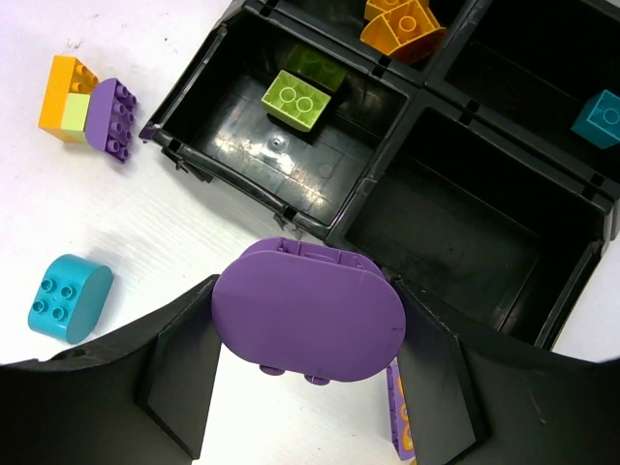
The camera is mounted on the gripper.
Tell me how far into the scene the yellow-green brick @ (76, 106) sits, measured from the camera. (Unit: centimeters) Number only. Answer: 30.5
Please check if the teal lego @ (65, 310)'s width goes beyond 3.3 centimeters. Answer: yes
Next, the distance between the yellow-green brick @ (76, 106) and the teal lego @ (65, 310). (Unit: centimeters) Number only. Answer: 16.2
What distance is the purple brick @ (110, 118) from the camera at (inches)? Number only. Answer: 12.0
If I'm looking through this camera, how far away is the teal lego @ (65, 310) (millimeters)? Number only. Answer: 271
